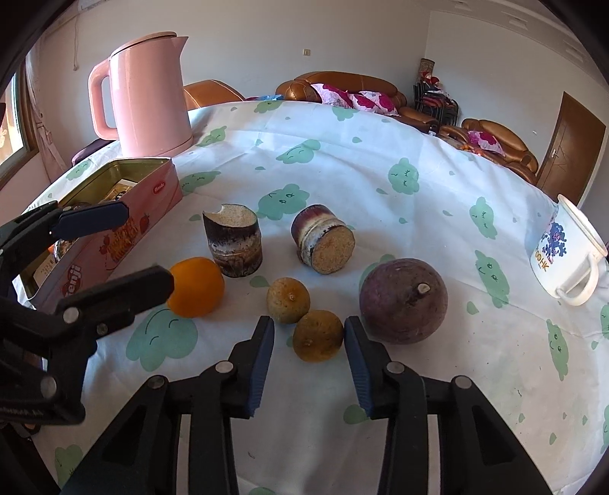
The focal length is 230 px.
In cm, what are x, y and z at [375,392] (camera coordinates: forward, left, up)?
(6.7, -2.3, -4.3)

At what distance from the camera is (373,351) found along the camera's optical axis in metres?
0.087

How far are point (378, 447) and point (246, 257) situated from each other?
139mm

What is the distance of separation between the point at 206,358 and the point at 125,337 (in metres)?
0.066

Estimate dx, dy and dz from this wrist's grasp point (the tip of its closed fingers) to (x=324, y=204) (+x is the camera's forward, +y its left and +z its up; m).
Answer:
(0.094, -0.015, 0.093)

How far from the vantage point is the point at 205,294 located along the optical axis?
4.71 inches

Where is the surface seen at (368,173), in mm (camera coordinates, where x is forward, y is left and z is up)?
(268, -76, 109)

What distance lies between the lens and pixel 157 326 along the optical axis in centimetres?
12.6

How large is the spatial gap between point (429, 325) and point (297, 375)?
0.075 metres

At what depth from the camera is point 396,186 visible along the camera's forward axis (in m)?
0.262

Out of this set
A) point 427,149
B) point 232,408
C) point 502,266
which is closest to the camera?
point 232,408

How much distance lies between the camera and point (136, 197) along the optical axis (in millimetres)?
163

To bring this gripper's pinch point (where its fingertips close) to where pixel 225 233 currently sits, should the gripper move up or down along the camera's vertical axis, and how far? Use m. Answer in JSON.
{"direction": "up", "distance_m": 0.054}

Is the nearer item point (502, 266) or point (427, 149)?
point (502, 266)

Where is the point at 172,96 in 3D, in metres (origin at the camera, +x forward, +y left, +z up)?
(0.253, 0.213, 0.262)

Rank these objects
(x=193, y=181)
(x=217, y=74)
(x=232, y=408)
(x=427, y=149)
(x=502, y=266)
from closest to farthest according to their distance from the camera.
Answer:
(x=232, y=408)
(x=502, y=266)
(x=193, y=181)
(x=427, y=149)
(x=217, y=74)

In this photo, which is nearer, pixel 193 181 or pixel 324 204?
pixel 324 204

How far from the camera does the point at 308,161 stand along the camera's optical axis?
28.6 cm

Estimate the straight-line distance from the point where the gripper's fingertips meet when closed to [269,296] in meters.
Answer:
0.028

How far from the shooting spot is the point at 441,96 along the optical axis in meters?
2.496

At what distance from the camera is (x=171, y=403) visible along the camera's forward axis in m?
0.060

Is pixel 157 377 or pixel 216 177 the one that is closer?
pixel 157 377

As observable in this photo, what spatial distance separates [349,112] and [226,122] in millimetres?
214

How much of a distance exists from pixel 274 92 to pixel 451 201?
266.9 cm

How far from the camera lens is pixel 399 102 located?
8.536 feet

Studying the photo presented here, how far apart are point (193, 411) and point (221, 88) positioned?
4.900 ft

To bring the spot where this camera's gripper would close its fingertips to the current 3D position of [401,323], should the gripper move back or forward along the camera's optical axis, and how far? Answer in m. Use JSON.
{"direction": "back", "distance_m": 0.023}
